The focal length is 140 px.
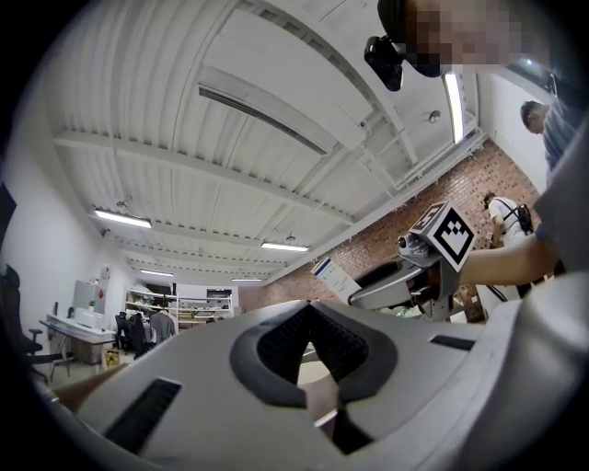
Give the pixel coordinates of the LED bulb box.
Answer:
[332, 280]

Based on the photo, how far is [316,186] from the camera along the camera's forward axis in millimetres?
2151

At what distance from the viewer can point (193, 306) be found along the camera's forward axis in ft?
11.30

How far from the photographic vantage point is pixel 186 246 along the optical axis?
2.87 meters

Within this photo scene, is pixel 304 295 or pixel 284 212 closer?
pixel 284 212

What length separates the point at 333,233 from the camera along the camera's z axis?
138.47 inches

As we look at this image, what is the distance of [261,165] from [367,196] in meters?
2.07

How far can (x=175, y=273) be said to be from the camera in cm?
329.6

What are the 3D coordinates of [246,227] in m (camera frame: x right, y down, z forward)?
(-1.080, -0.123, 2.754)

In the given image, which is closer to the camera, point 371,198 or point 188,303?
point 371,198

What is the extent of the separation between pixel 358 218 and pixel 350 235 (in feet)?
1.42

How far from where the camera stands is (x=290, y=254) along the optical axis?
4.04m

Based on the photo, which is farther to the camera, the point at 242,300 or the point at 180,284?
the point at 242,300

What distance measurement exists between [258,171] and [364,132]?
1352 millimetres

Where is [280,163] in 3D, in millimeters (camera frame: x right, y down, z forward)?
(-240, -917, 1685)

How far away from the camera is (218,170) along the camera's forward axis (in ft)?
4.77

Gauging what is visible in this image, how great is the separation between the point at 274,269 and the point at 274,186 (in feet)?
9.58

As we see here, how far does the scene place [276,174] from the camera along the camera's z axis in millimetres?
1823
